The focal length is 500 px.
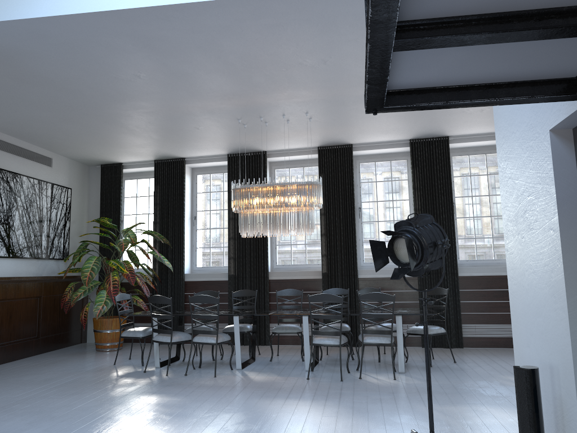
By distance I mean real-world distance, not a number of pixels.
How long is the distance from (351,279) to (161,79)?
14.6 feet

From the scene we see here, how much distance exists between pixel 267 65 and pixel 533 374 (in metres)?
3.74

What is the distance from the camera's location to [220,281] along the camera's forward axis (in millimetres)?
8711

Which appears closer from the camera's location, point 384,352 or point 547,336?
point 547,336

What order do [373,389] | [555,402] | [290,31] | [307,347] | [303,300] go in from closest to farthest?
[555,402], [290,31], [373,389], [307,347], [303,300]

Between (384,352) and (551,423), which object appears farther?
(384,352)

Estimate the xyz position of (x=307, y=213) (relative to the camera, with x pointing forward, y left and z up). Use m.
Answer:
(6.56, -0.25, -0.22)

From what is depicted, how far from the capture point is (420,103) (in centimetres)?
215

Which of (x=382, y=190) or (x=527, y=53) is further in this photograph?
(x=382, y=190)

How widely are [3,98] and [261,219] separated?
11.3 feet

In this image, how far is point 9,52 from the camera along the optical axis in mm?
4715

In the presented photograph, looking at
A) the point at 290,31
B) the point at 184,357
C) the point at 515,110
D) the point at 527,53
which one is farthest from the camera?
the point at 184,357

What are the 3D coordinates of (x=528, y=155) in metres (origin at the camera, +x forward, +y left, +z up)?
(2.91, -1.40, 0.24)

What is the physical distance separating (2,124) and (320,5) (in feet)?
16.9

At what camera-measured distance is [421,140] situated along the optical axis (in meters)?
8.12

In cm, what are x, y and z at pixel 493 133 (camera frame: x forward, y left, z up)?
(789, -324, 99)

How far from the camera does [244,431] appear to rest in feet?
12.6

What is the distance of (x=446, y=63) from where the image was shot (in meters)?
1.92

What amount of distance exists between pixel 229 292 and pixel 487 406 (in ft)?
16.5

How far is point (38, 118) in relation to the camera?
21.9 feet

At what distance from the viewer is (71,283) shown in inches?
323

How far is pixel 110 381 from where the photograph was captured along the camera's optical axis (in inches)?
227

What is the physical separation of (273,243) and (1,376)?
4.49 meters
